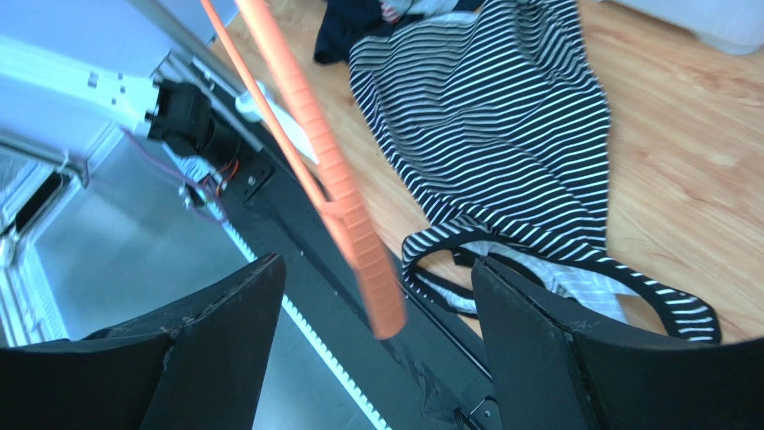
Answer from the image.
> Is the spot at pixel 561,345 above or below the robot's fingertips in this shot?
Below
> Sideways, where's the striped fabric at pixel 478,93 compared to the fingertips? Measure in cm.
12.7 cm to the right
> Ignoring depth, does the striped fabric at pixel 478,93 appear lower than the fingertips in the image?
No
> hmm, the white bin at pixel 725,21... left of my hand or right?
Right
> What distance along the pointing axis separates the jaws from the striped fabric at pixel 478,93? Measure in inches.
13.4 in
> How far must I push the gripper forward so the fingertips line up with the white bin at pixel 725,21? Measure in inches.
11.6 in
